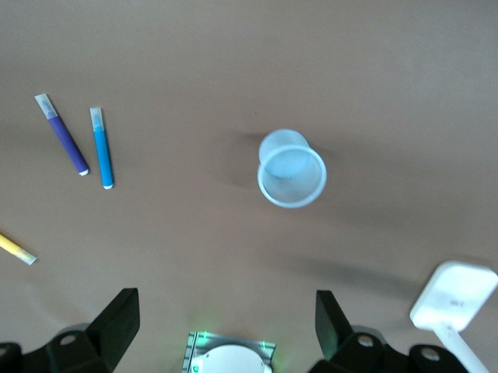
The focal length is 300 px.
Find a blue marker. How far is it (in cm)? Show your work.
Location: (56, 122)
Opposite edges: (40, 95), (86, 173)
Size in pixels = sqrt((86 - 40)^2 + (173 - 95)^2) = 91 px
True size: about 13.2 cm
Distance from the camera = focal length * true size / size in pixels = 300 * 13.2 / 91 = 43.5 cm
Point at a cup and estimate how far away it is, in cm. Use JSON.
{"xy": [291, 171], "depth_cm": 49.5}
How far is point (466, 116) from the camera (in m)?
0.46
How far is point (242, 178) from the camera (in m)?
0.51
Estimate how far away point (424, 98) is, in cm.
45.3
